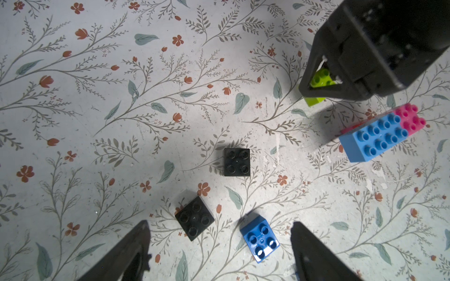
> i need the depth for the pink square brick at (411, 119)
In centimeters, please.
roughly 18.3 centimeters
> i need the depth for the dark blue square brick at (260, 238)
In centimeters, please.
roughly 17.4 centimeters
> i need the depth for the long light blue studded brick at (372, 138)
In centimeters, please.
roughly 17.1 centimeters
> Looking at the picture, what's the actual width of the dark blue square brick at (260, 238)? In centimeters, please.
roughly 3.2 centimeters
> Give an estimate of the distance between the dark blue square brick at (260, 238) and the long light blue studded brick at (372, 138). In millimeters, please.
roughly 160 millimeters
